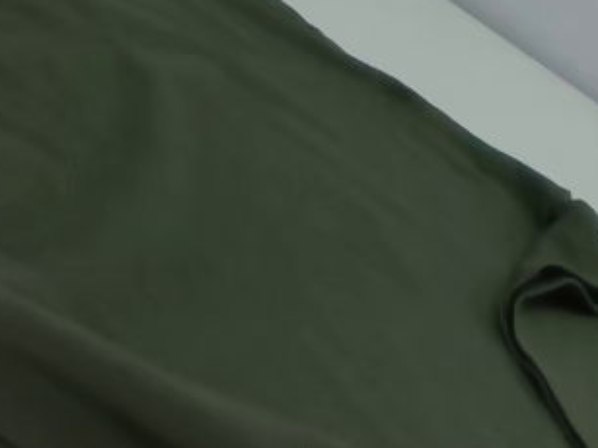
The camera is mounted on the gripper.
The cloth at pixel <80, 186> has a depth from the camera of 42.5 centimeters.
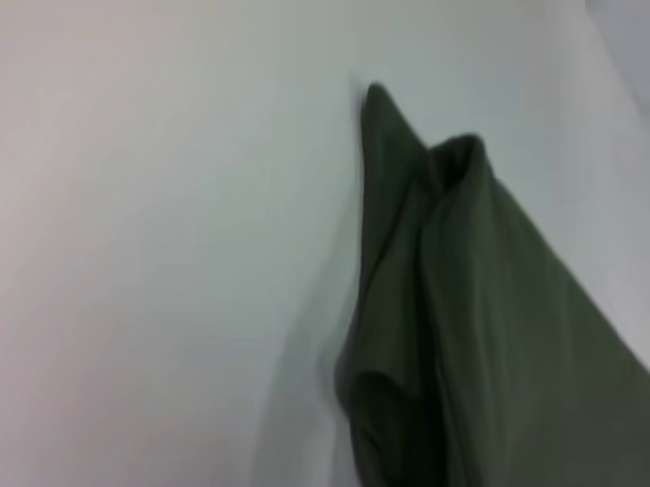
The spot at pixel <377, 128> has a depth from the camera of 29.3 centimeters.
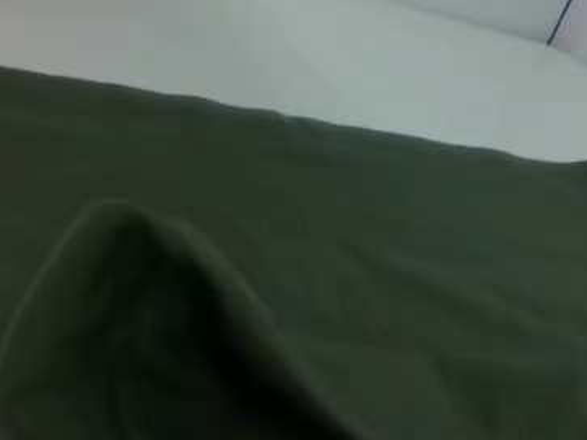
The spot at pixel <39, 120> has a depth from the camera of 46.1 centimeters.
